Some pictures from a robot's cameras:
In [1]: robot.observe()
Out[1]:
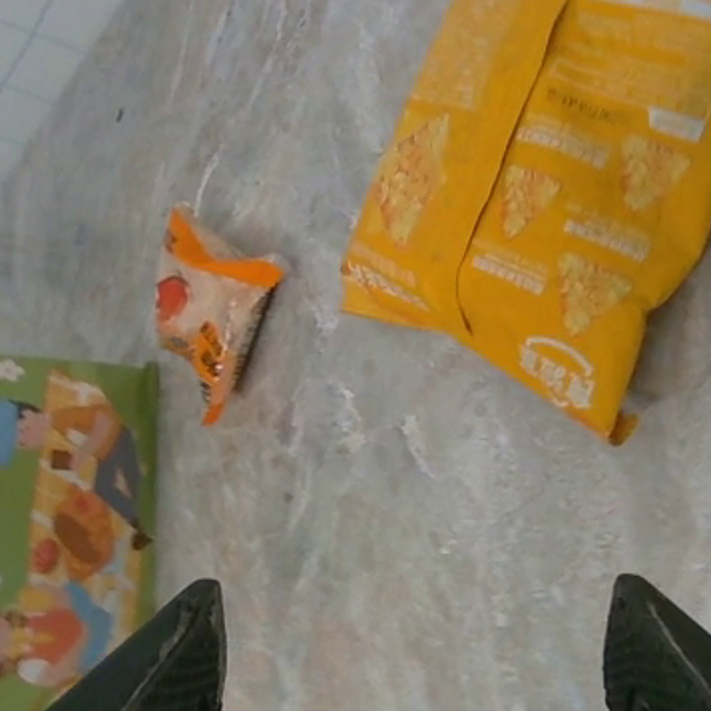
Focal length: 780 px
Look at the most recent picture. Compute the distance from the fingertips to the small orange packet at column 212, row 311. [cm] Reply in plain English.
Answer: I'd put it at 27.5 cm.
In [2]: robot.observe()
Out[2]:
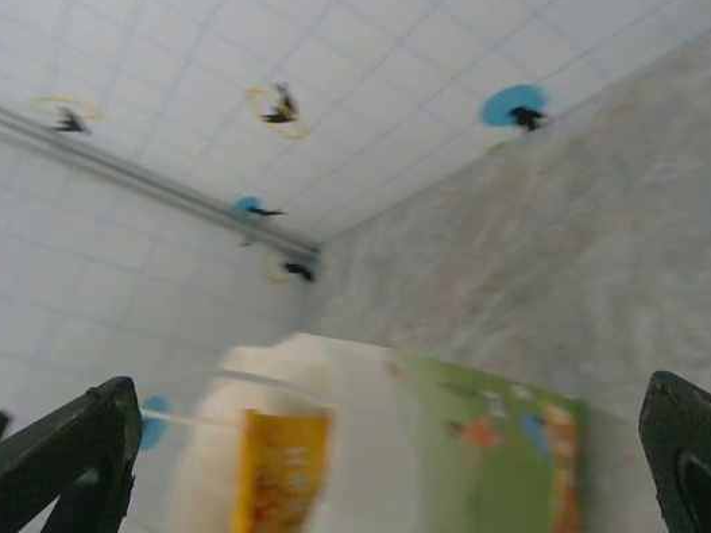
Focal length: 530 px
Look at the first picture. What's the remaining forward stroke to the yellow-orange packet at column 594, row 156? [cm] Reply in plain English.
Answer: The yellow-orange packet at column 594, row 156: 13.3 cm.
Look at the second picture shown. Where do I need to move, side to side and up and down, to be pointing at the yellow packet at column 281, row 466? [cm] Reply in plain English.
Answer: 7.8 cm to the left and 27.1 cm down, then it's aligned.
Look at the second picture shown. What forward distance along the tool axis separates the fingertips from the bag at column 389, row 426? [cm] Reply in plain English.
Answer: Around 12.4 cm forward.
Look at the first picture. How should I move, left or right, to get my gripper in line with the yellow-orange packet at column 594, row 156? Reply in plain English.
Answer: I'd say right.
